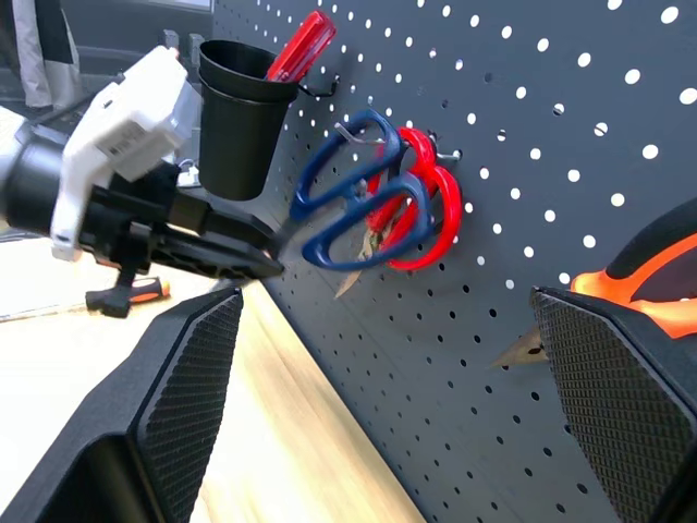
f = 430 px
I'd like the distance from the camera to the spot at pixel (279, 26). 403 mm
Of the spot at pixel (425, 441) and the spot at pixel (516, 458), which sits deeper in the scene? the spot at pixel (425, 441)
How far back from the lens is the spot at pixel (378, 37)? 292 mm
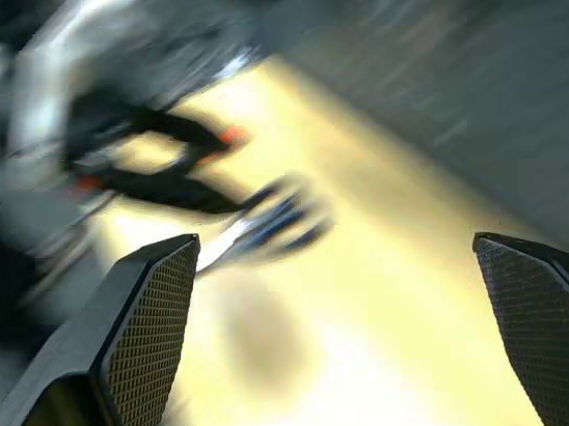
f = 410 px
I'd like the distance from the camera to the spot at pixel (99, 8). 171 mm
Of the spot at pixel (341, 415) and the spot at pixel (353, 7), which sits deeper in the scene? the spot at pixel (353, 7)
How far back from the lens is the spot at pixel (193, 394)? 294 mm
